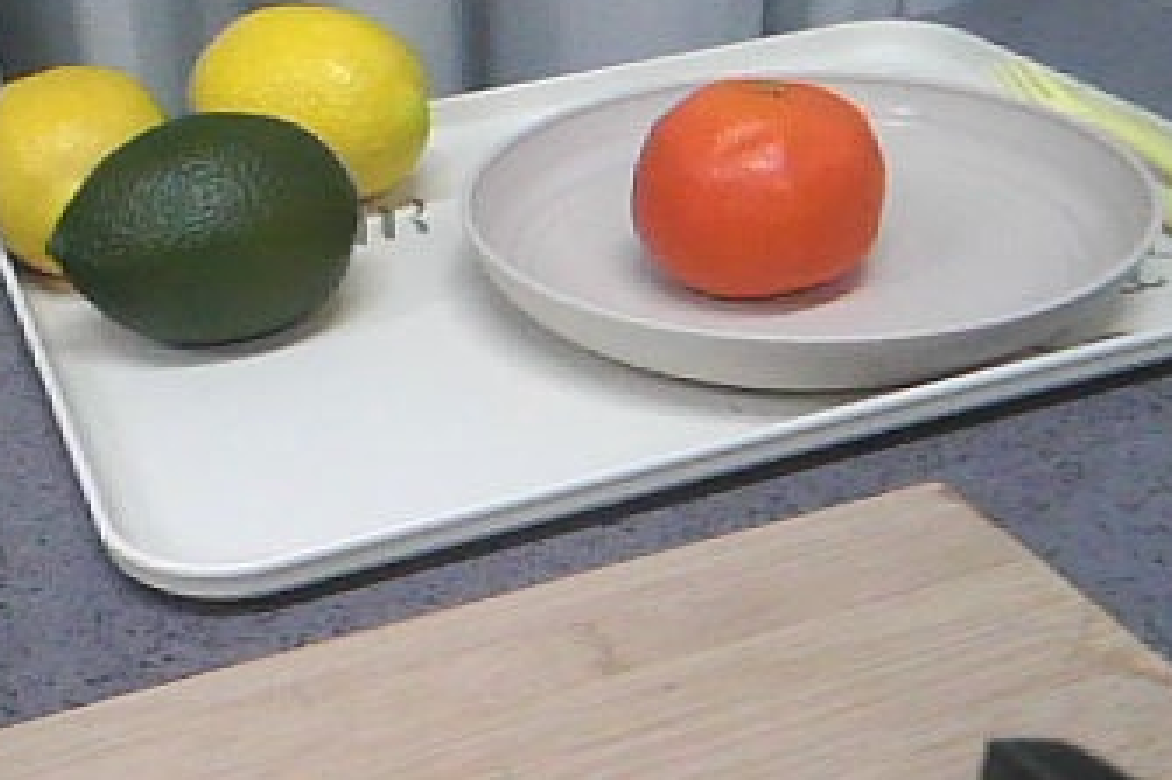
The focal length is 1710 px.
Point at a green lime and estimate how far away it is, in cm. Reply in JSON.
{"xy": [208, 236], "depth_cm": 46.3}
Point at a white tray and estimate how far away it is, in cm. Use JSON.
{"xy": [418, 421], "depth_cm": 45.8}
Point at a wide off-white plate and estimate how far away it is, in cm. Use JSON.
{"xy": [1023, 218], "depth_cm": 53.1}
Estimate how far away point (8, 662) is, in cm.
38.2
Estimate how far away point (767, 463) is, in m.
0.43
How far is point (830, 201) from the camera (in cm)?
46.5
